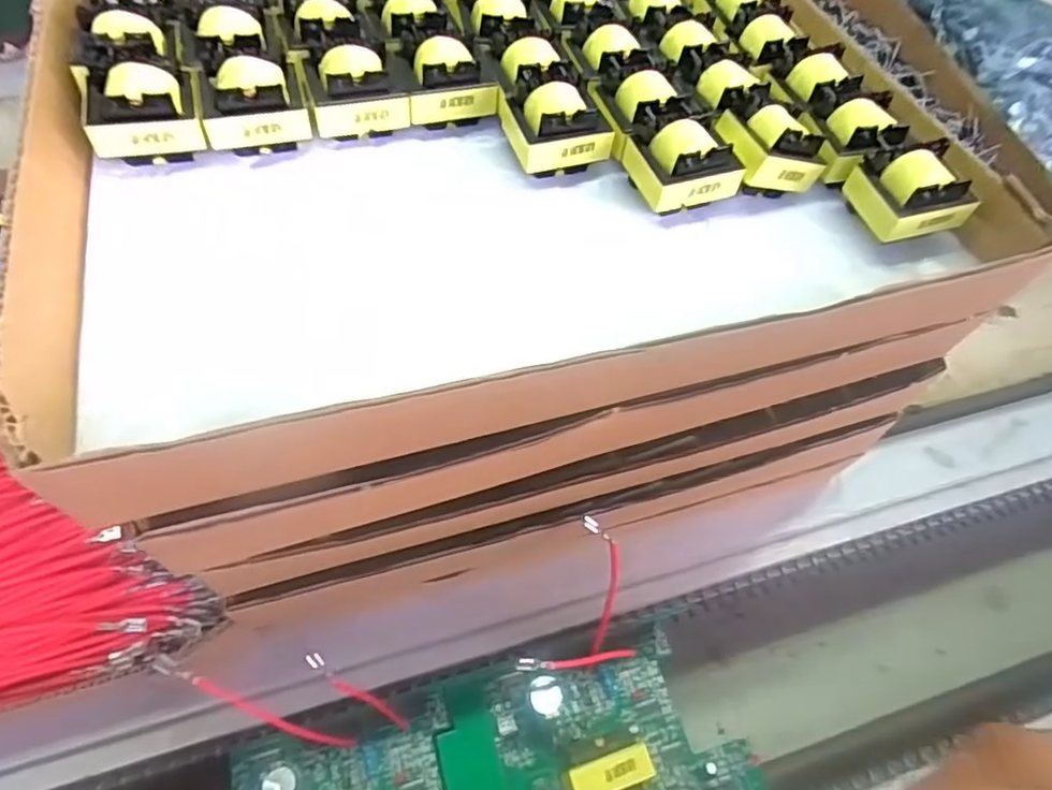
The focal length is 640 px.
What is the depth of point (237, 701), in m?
0.26
